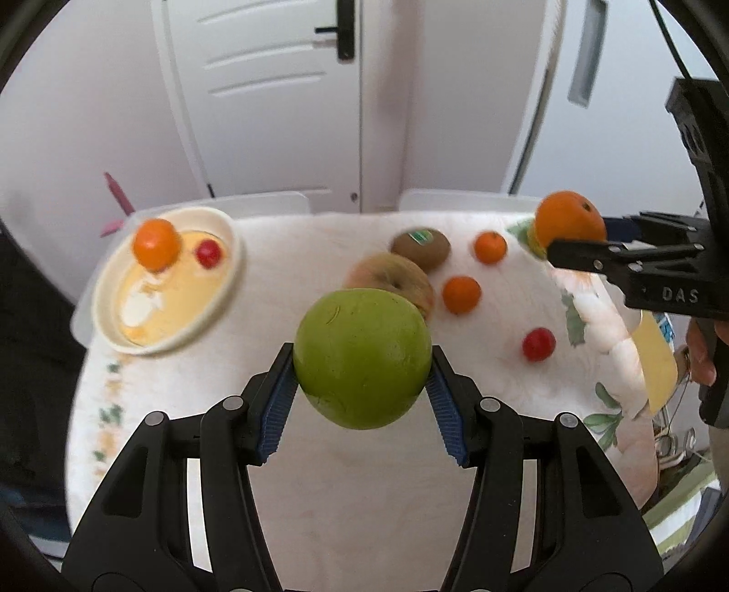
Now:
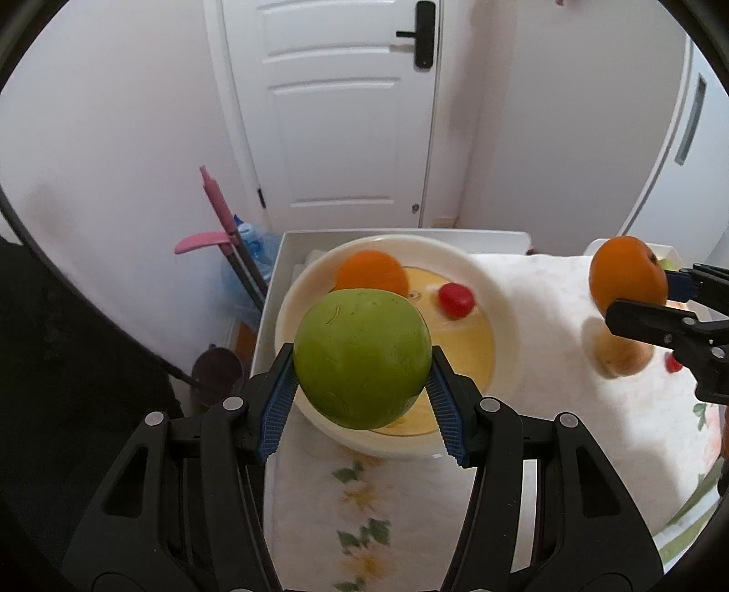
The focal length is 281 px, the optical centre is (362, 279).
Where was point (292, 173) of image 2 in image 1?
[236, 167]
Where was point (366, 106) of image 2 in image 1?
[295, 101]
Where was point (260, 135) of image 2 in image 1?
[206, 134]
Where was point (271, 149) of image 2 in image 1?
[216, 146]
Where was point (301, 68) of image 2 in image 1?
[236, 71]
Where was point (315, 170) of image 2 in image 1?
[256, 164]
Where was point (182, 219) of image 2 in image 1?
hidden
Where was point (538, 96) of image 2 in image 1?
[441, 70]
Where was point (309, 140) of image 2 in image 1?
[248, 136]
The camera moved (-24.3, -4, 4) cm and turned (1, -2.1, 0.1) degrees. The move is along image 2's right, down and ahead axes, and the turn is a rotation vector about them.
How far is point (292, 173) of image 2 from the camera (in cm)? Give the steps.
Same point in image 1: (236, 167)
Lens distortion: too large to triangulate
Estimated depth ≈ 112.7 cm
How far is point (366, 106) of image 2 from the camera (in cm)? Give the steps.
Same point in image 1: (295, 101)
Lens distortion: too large to triangulate
Estimated depth ≈ 90.3 cm
